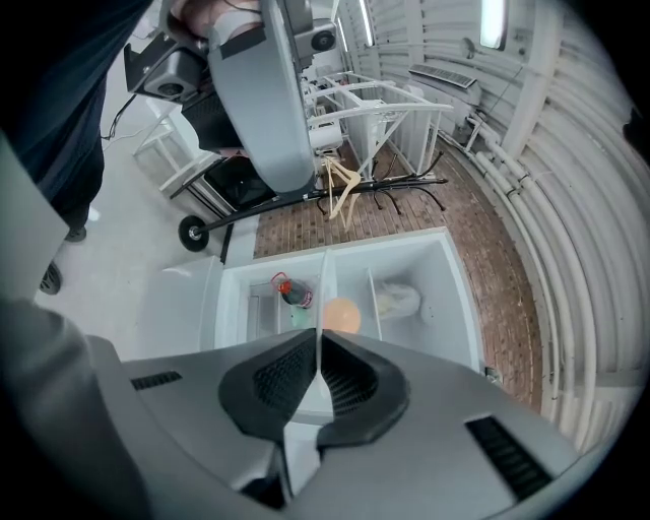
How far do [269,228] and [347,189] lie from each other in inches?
34.76

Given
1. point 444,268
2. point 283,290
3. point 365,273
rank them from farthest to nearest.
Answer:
point 365,273 → point 283,290 → point 444,268

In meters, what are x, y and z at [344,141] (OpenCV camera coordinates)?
(0.248, -1.386, 1.607)

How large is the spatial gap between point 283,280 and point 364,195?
3.458ft

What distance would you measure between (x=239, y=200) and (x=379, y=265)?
1.162 metres

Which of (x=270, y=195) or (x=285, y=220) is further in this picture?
(x=285, y=220)

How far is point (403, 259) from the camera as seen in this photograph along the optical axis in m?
0.544

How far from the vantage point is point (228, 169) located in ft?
2.799

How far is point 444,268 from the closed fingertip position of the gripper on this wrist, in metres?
0.476

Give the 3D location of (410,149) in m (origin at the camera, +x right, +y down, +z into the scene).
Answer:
(0.814, -0.999, 1.166)

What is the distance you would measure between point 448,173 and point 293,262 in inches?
67.40

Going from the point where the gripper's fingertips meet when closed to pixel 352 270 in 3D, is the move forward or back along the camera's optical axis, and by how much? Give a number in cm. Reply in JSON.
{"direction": "forward", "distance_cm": 50.3}

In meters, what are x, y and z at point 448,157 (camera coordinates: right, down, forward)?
(1.369, -1.083, 1.250)

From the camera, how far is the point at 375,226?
1.123 metres

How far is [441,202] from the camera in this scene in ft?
3.487

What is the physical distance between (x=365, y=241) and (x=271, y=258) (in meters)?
0.320

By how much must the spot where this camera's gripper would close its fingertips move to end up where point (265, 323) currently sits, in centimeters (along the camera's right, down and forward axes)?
(-22.6, 21.6, 45.4)

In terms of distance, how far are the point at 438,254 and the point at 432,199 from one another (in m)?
0.978

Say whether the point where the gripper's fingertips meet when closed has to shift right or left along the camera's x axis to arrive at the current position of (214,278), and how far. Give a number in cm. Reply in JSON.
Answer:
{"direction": "left", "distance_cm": 40.5}

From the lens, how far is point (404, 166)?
130.1cm

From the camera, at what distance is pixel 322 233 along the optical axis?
3.974ft

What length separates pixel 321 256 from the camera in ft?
1.587

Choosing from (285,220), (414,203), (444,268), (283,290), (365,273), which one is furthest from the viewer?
(285,220)

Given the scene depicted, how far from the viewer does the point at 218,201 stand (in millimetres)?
1203

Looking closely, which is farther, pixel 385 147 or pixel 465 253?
pixel 385 147

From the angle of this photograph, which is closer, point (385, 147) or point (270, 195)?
point (270, 195)

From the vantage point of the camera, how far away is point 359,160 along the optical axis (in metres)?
1.365
